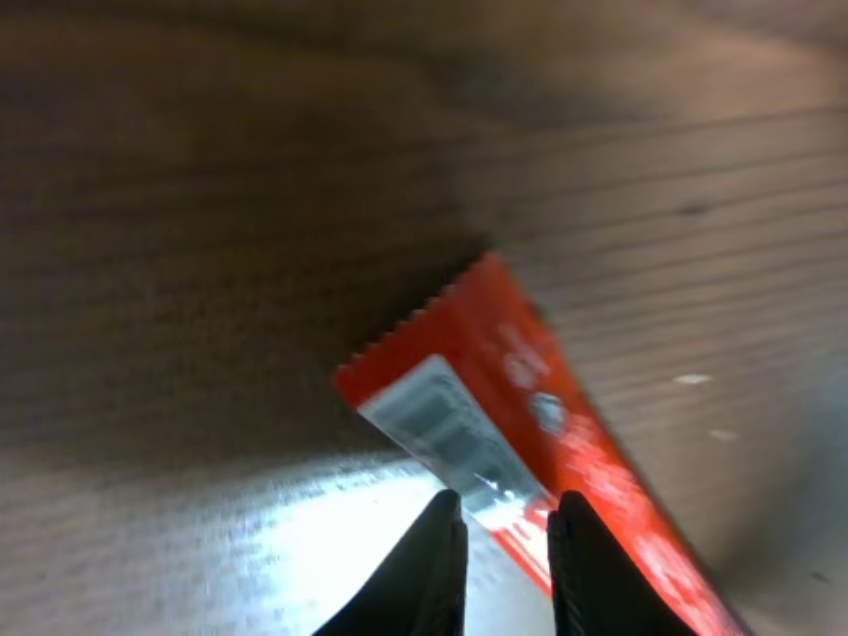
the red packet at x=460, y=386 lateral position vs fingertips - left 0.6 centimetres
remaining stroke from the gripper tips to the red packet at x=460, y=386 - 1.1 centimetres
